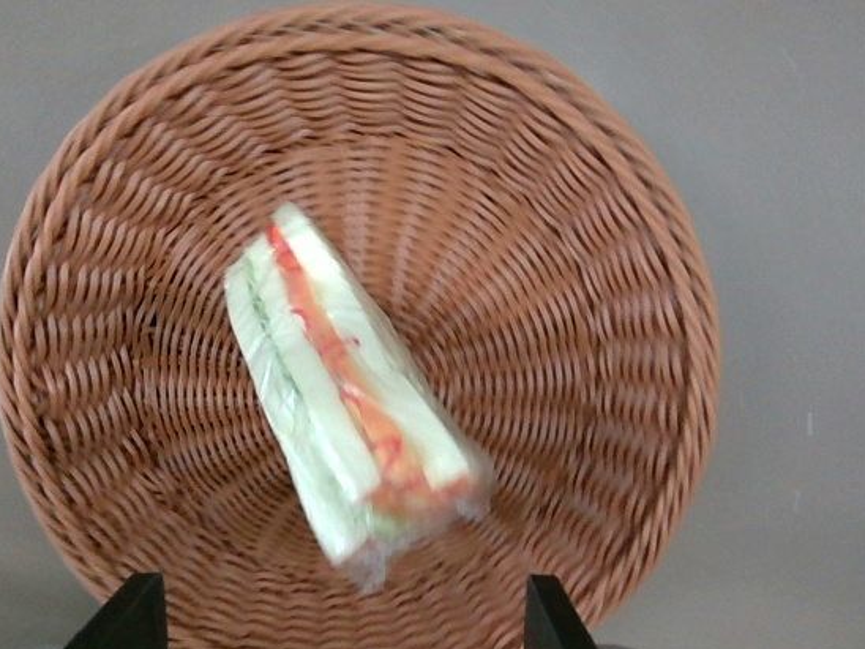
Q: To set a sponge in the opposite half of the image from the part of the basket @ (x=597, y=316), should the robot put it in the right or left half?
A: Left.
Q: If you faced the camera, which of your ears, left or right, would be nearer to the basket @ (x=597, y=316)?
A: Left.
